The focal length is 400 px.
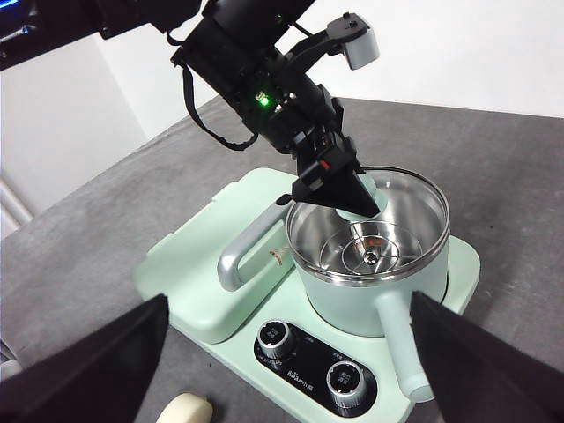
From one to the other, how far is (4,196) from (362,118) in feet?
4.06

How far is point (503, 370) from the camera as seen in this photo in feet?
0.25

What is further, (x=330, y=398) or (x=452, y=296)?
(x=452, y=296)

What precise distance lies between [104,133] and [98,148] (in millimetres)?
63

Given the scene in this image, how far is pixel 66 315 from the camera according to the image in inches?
23.31

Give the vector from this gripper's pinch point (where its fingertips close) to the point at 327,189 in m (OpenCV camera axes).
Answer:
(0.032, -0.047, 0.221)

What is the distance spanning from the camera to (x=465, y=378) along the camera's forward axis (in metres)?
0.09

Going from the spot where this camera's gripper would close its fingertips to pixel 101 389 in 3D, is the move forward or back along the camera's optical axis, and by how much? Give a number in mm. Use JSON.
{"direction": "back", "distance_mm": 37}

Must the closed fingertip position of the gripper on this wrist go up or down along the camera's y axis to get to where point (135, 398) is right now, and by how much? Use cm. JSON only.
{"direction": "down", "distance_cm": 1.8}

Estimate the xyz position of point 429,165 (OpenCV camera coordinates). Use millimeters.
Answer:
(229, -74, 650)

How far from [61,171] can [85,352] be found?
5.251ft

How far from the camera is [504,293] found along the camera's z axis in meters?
0.45

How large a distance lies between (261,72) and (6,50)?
6.79 inches

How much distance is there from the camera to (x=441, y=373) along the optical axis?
10.1cm

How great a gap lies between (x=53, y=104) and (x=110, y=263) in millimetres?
999

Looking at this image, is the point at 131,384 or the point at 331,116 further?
the point at 331,116

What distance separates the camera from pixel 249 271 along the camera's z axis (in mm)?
437

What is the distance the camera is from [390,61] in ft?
2.59

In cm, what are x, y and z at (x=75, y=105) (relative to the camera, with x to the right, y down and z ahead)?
(-76.8, -37.8, 143.6)

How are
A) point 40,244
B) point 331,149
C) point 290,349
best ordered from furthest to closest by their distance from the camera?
point 40,244 > point 290,349 > point 331,149

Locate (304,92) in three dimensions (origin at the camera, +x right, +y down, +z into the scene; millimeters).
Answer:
(12, -91, 307)

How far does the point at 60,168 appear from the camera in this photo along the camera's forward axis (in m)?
1.46

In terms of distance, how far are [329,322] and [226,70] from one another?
260 millimetres

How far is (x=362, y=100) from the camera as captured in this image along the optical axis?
0.88 meters

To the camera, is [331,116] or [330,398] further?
[330,398]

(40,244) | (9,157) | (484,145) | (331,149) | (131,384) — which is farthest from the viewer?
(9,157)

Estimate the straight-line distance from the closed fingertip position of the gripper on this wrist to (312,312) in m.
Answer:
0.31
